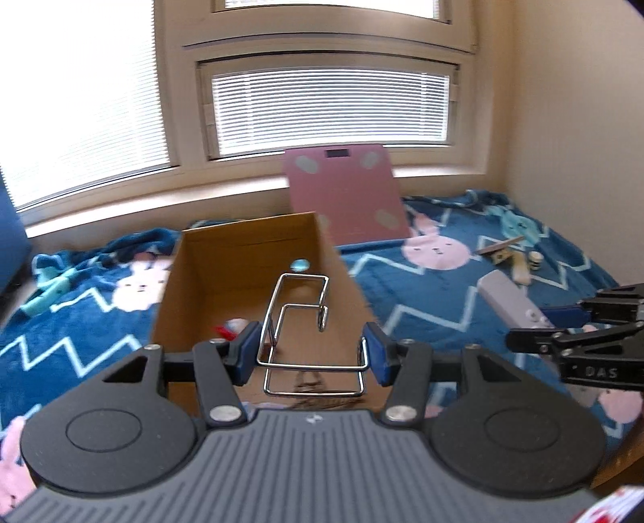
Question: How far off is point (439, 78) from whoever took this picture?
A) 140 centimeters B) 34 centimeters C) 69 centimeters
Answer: C)

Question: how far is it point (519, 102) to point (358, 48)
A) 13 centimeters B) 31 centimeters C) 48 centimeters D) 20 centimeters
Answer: C)

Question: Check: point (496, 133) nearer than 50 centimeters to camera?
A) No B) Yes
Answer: A)

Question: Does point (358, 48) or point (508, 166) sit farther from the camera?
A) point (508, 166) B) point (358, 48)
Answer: A)

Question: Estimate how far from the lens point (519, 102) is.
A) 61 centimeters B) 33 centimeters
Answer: A)

